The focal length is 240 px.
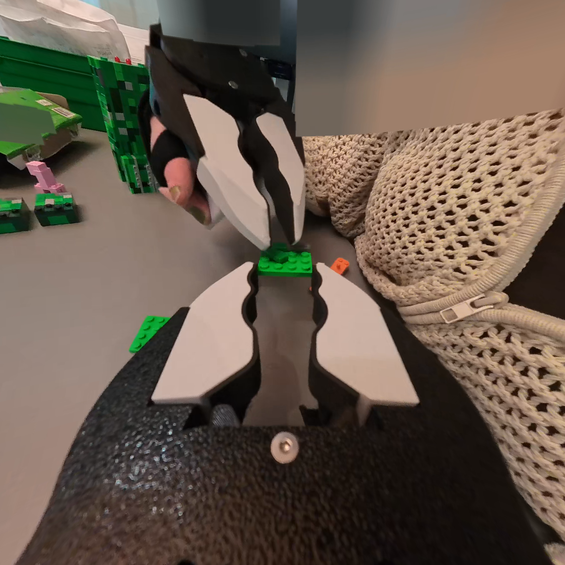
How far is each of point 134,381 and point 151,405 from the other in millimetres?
10

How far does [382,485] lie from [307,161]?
337 millimetres

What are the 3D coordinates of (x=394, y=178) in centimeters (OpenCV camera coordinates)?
(9.5, -8.8, 20.2)

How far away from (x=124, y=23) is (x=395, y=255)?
4.46m

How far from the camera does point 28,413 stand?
13.5cm

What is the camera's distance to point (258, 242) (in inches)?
5.11

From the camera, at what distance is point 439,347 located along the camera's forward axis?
161mm

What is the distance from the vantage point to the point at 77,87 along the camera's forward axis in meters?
0.48

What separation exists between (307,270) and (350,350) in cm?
6.7

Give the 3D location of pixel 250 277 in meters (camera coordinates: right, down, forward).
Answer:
(-0.016, -0.003, 0.119)

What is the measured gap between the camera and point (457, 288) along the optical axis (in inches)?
5.58

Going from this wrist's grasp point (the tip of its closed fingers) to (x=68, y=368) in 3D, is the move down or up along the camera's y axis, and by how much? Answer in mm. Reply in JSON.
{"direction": "down", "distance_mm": 66}

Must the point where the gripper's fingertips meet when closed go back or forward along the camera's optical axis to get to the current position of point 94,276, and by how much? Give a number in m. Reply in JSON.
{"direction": "forward", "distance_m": 0.075}

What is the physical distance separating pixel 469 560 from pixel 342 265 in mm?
256

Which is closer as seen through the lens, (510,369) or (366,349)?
(366,349)

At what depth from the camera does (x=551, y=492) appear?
0.384ft

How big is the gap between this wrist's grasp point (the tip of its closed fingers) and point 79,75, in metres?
0.65

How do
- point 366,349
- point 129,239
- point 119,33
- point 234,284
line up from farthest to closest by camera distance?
point 119,33
point 129,239
point 234,284
point 366,349

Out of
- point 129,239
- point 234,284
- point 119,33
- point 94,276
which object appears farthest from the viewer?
point 119,33

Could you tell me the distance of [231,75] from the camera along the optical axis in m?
0.15

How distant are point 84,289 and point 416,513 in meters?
0.26

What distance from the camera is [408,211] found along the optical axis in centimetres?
17.9

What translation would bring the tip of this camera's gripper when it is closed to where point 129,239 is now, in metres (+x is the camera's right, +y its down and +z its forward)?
(-0.174, -0.040, 0.125)

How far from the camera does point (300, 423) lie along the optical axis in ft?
0.51

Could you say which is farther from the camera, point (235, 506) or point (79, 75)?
point (79, 75)

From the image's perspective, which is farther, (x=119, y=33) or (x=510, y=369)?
(x=119, y=33)

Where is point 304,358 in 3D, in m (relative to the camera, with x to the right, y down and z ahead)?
(0.018, 0.061, 0.191)
